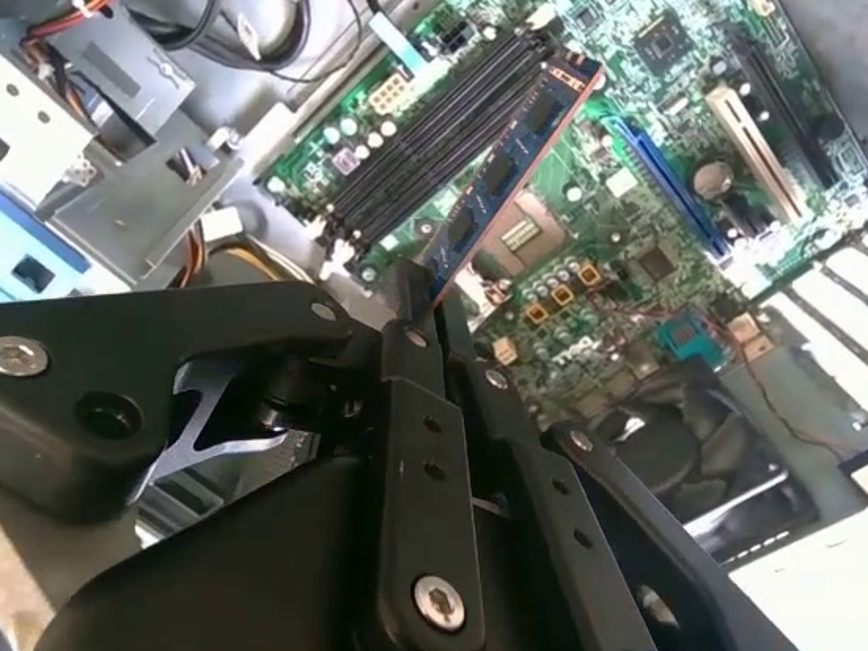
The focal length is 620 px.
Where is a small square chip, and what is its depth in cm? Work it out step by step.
Pixel: (661, 43)
Edge pixels: (650, 26), (678, 62)
Apparent span = √((678 - 650)² + (62 - 26)²) = 46 px
Actual span ≈ 2.3 cm
Depth = focal length · actual span / apparent span = 620 · 2.3 / 46 = 31.0 cm
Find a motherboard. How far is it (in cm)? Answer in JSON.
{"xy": [709, 169], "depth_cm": 32.0}
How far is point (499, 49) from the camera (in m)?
0.295
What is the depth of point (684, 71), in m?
0.303
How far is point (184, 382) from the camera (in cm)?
8.6
